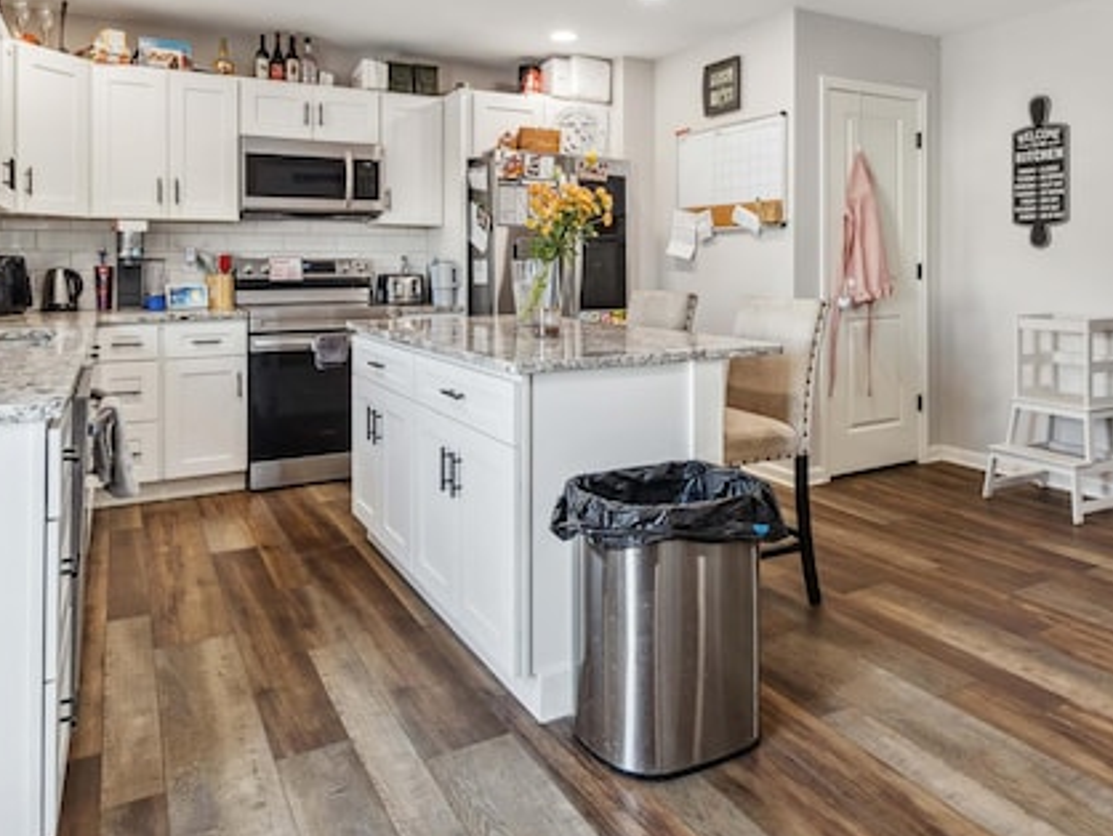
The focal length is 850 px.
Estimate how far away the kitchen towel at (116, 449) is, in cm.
253.1
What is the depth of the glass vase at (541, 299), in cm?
290.8
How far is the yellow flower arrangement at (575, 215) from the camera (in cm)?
275.6
